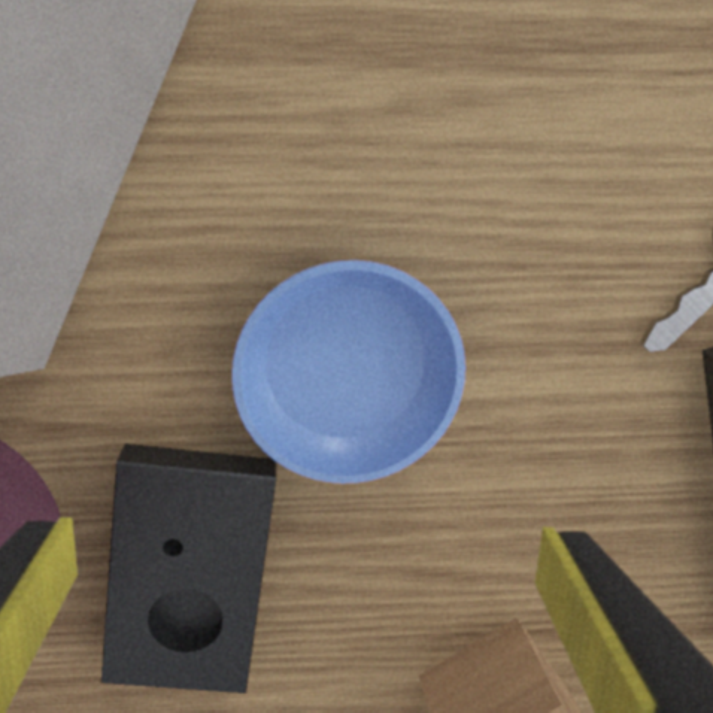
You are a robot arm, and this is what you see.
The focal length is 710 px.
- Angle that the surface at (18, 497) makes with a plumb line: 2 degrees
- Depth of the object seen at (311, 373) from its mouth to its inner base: 1.0 centimeters
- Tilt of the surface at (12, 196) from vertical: 23 degrees
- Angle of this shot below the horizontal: 72 degrees
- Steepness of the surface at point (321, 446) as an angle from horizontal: 46 degrees
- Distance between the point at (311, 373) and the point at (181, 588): 6.5 centimeters
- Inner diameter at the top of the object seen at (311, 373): 5.2 centimeters
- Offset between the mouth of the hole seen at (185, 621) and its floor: 0.6 centimeters
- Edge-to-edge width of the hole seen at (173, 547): 0.5 centimeters
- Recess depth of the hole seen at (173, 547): 0.6 centimeters
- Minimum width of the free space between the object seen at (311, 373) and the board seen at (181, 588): 0.4 centimeters
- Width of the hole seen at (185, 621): 2.0 centimeters
